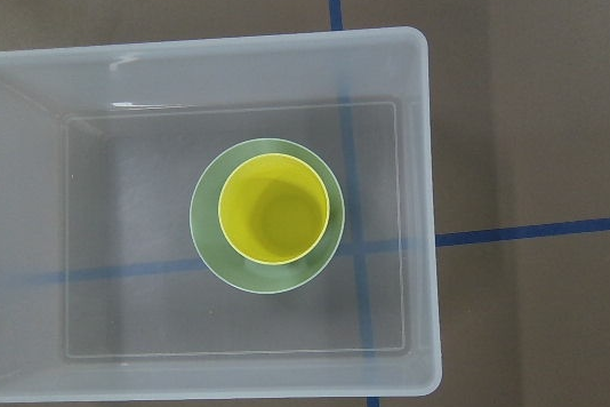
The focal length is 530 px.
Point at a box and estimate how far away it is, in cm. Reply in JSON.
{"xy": [97, 304], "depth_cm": 45.2}
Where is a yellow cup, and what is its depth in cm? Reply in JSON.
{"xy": [274, 199], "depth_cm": 43.8}
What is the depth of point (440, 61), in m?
0.449
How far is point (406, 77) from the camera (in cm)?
40.0
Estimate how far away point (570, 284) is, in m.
0.432
